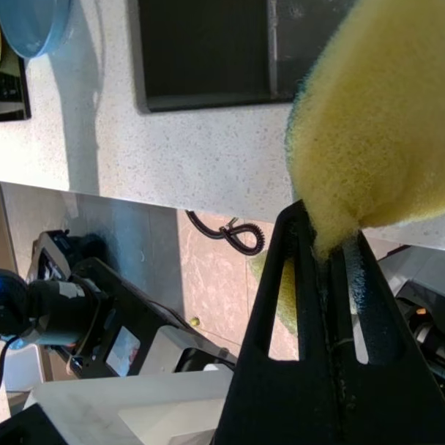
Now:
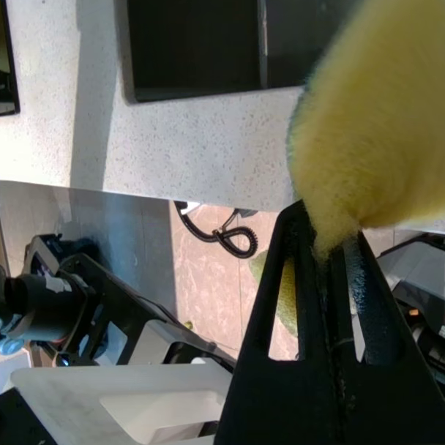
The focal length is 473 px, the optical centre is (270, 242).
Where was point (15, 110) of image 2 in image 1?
[25, 113]
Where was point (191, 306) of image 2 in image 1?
[198, 302]
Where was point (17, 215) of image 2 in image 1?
[24, 211]
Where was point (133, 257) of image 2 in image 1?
[140, 254]
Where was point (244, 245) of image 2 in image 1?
[251, 242]
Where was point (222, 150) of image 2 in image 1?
[236, 162]
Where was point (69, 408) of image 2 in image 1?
[90, 422]
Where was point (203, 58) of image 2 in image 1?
[214, 65]
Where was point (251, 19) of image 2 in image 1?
[261, 24]
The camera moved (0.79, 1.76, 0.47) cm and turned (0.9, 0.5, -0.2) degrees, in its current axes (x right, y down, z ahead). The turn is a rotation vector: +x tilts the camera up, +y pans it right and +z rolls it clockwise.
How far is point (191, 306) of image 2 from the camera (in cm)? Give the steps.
Same point in image 1: (198, 302)
Lens distortion: small
Corrected for the turn = (198, 302) rotated by (-0.9, -0.5, 0.2) degrees = (193, 309)
Parallax in y = 309 - 306 = 3 px, too small to triangulate
Estimated depth ≈ 204.2 cm
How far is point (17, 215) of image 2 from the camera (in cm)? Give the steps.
Same point in image 1: (24, 211)
Lens distortion: small
Corrected for the turn = (24, 211) rotated by (-0.9, -0.5, 0.2) degrees = (19, 217)
Parallax in x = 19 - 17 = 2 px, too small to triangulate
Estimated depth ≈ 319.1 cm
